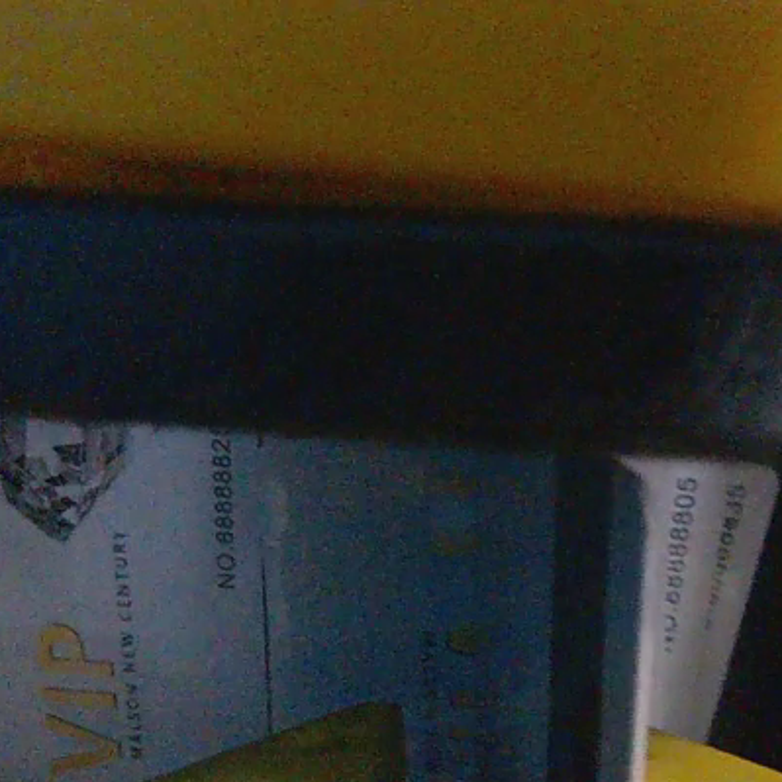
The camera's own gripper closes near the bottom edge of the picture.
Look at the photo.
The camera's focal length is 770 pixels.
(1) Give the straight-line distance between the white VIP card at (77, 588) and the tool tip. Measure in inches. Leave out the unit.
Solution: 2.5
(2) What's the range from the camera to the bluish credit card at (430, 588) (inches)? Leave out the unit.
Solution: 4.2
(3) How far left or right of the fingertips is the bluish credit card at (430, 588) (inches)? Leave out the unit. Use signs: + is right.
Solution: -0.3
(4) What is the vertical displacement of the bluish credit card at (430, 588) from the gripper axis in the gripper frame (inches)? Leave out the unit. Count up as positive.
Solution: 0.4
